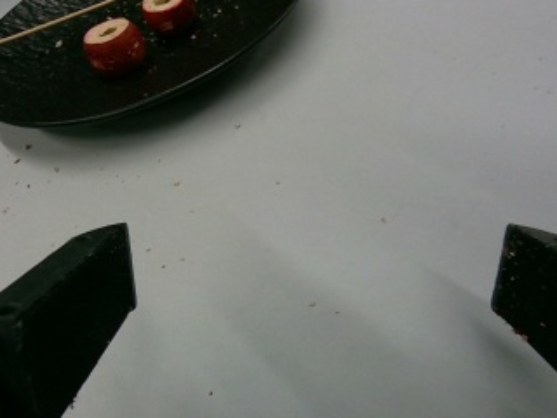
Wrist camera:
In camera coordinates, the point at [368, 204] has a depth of 14 centimetres.
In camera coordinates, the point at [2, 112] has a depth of 19 centimetres.
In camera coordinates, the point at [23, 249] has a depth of 16 centimetres.
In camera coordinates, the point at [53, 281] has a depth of 6 centimetres.
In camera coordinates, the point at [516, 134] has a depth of 14 centimetres.
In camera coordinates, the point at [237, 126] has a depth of 17 centimetres.
